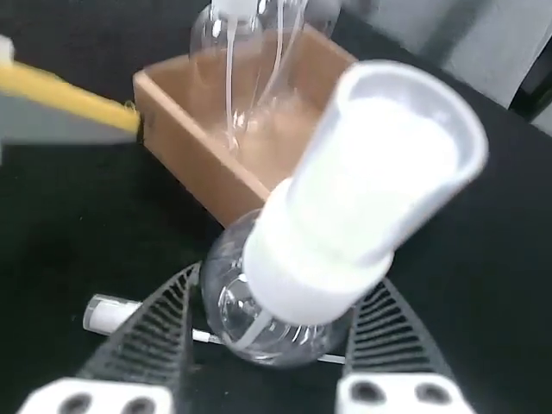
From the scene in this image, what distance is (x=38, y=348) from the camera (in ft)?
0.589

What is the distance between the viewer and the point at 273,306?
0.091m

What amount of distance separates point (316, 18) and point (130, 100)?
0.449ft

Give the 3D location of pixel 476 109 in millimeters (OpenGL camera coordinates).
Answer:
(191, 87, -365)

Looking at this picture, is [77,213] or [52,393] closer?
[52,393]

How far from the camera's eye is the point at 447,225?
27.7 centimetres

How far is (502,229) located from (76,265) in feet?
0.925

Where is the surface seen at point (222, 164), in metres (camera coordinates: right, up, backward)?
(-0.025, 0.020, -0.200)

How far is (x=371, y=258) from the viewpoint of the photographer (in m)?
0.078

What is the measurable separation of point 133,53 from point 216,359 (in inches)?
9.06

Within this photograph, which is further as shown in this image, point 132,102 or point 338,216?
point 132,102

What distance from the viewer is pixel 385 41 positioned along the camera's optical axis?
0.396m

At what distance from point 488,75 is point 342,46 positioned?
0.280 metres

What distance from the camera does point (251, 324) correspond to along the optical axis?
0.104 m

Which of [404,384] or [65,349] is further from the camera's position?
[65,349]

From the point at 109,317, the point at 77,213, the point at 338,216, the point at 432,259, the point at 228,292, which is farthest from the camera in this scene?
the point at 432,259

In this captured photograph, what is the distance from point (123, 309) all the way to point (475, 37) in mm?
549

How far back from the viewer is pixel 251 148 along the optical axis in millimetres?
277

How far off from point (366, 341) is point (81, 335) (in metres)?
0.150

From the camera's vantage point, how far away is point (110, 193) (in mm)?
231

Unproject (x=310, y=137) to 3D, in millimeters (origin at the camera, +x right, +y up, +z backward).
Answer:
(30, 50, -299)

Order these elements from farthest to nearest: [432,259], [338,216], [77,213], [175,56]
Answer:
[175,56] > [432,259] > [77,213] > [338,216]

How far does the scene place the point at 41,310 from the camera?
188mm
